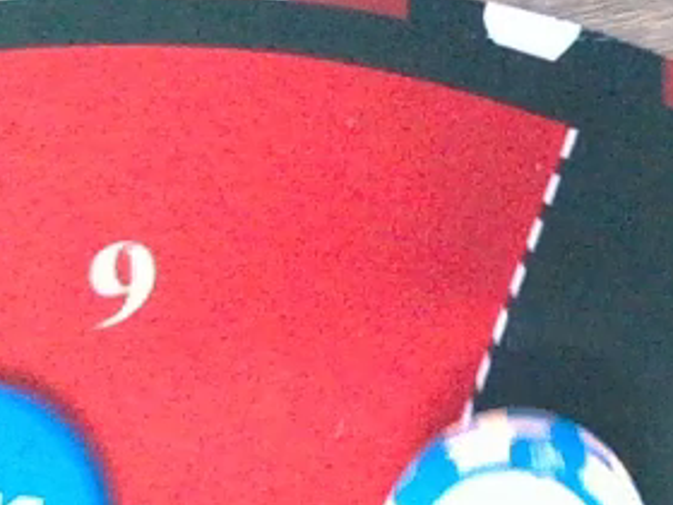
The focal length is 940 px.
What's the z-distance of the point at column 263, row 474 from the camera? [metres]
The point at column 263, row 474 has a depth from the camera of 0.149 m.

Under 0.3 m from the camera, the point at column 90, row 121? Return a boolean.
True

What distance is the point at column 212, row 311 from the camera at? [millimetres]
From where the picture was taken, the point at column 212, row 311 is about 154 mm away.

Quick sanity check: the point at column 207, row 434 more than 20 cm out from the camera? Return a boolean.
False

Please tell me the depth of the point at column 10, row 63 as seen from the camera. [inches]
In camera coordinates, the point at column 10, row 63 has a depth of 6.6 in.

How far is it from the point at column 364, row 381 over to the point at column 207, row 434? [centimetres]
A straight line from the point at column 364, row 381 to the point at column 207, row 434 would be 2.6 cm long.

